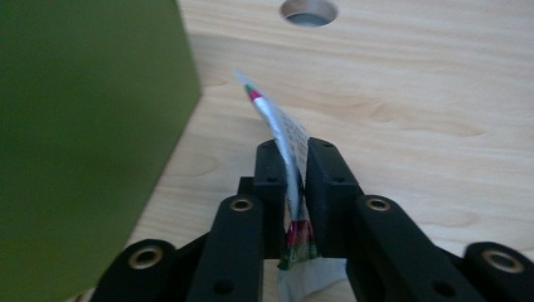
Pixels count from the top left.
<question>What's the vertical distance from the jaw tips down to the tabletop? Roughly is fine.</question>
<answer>To bring its tips level with the tabletop, the hand must descend 36 millimetres.</answer>
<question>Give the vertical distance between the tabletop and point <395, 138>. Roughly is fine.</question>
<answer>Relative to the tabletop, the height of point <395, 138> is 0 millimetres.</answer>
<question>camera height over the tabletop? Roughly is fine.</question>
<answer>The camera is 133 millimetres above the tabletop.</answer>
